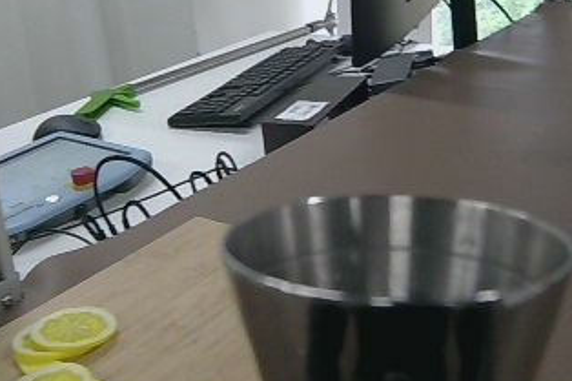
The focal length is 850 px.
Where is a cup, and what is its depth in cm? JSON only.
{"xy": [399, 312], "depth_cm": 9.7}
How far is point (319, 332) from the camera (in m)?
0.100
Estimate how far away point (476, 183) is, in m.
0.824
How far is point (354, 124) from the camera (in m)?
1.011
